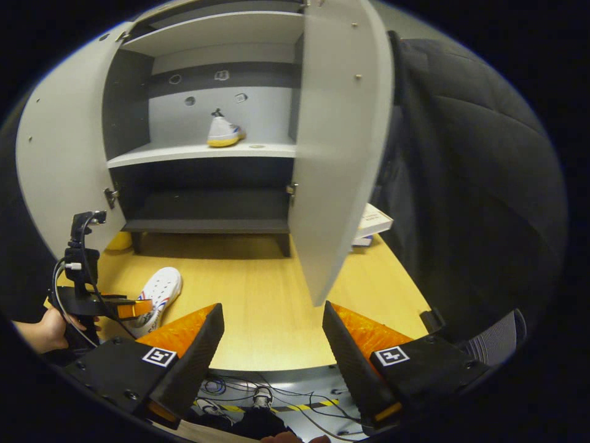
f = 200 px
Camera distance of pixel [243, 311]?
~14.5 inches
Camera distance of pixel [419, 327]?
~14.7 inches
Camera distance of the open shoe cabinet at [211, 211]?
~19.7 inches
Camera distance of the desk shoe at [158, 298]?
~11.4 inches
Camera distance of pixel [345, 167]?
~7.3 inches
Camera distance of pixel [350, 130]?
~6.4 inches
